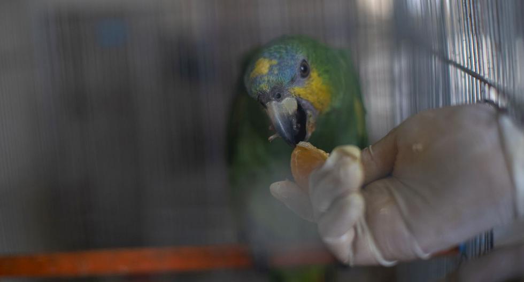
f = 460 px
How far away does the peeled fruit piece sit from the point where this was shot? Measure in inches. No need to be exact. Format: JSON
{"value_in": 11}

